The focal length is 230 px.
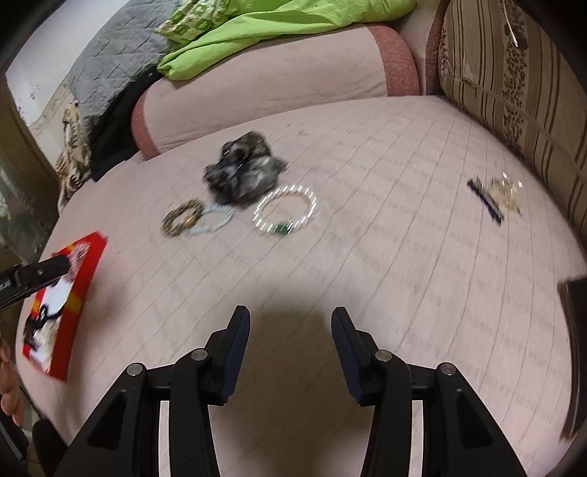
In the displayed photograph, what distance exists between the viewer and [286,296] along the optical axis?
0.574 ft

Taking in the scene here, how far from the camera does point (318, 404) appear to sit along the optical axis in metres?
0.121

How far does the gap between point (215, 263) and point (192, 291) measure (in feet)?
0.120

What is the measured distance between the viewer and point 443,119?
0.933 ft

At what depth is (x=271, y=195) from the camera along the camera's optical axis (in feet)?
0.813

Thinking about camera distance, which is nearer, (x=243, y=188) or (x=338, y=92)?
(x=243, y=188)

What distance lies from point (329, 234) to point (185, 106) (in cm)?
51.9

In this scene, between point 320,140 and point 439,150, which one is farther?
point 320,140

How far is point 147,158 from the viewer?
0.534 m

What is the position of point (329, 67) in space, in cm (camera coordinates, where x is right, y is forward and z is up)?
(8.7, 36.7, 41.0)

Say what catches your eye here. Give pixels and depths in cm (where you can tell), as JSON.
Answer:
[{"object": "dark grey scrunchie", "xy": [242, 170], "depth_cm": 23.3}, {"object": "brown beaded bracelet", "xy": [181, 216]}, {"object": "striped brown cushion", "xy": [513, 73]}, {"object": "green bead", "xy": [284, 229], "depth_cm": 21.6}, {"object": "pale bead bracelet", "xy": [217, 220]}]

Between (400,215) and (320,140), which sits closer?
(400,215)

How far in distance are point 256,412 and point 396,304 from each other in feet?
0.408

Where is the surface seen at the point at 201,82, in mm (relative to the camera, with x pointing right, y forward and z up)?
(-213, 398, 414)

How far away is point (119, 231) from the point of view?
313 millimetres

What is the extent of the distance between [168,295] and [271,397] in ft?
0.482

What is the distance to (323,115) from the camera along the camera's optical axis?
0.359m

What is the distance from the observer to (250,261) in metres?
0.206
